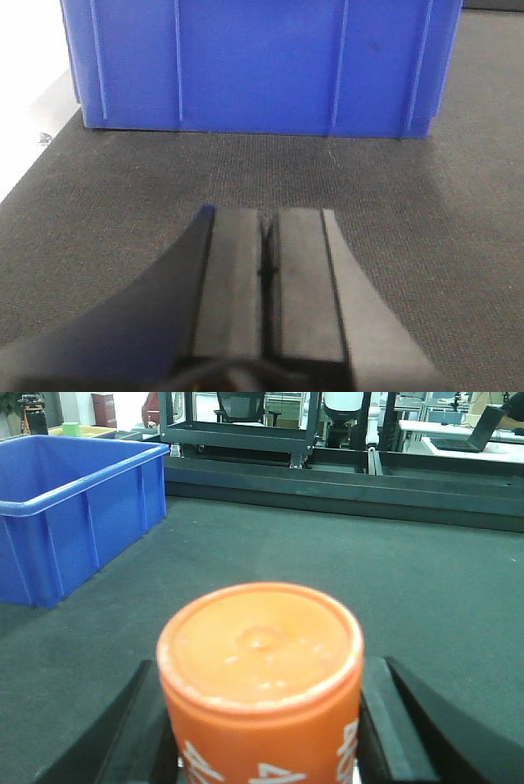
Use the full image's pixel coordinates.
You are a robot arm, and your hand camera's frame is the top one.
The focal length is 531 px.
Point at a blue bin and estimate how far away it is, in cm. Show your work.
Location: (258, 36)
Edges: (63, 13), (456, 25)
Apparent size = √((456 − 63)² + (25 − 13)²) = 393 px
Real size ≈ 31.5 cm
Depth = focal length × real size ÷ apparent size = 531 × 31.5 ÷ 393 = 42.6 cm
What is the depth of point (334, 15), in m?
0.42
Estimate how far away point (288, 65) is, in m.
0.44
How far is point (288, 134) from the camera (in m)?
0.48
